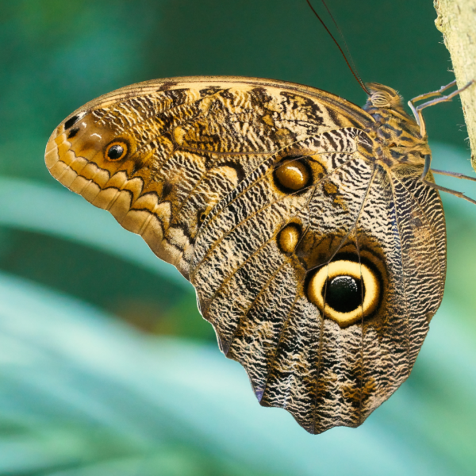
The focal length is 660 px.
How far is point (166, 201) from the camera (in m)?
0.137
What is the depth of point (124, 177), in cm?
13.6
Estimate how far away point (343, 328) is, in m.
0.135
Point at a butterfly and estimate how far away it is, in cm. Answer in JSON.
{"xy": [277, 225], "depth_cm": 13.5}
